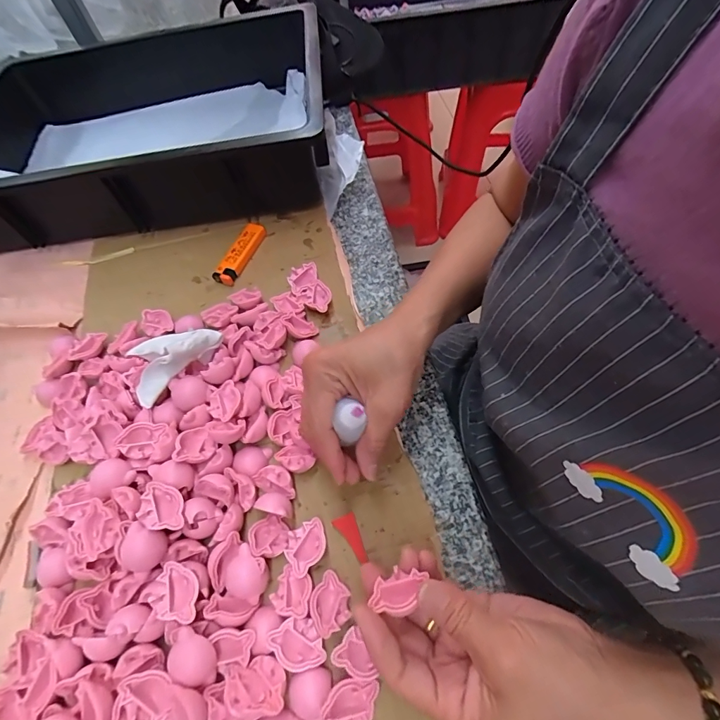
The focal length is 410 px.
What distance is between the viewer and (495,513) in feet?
1.134

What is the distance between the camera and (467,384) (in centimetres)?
42.2

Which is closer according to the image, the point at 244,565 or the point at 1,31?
the point at 244,565

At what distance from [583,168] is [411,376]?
0.484ft

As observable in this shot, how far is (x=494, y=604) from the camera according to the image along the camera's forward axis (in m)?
0.250

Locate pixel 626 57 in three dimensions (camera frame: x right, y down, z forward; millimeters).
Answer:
(114, -130, 175)

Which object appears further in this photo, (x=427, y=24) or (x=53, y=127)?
(x=427, y=24)

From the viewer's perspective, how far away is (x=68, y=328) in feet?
1.376

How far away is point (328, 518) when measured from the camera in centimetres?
31.1

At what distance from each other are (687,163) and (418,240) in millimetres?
1436

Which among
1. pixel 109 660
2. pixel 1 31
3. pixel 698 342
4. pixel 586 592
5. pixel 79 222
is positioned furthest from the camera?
pixel 1 31

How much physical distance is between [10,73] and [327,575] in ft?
2.394

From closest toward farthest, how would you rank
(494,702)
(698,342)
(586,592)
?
(698,342) → (494,702) → (586,592)

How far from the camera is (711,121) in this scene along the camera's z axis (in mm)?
150

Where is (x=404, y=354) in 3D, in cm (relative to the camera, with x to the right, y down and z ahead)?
(3.0, -0.4, 27.3)

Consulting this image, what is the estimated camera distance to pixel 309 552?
290mm

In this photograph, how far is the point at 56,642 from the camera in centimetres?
25.9

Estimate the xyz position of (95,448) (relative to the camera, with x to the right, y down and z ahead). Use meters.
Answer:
(-0.204, 0.068, 0.314)

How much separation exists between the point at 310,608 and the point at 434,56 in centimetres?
116.9

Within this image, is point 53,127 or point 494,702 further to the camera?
point 53,127

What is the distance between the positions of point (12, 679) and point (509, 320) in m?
0.391

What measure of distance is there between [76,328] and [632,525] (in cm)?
49.9

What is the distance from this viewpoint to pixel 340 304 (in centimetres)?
41.6
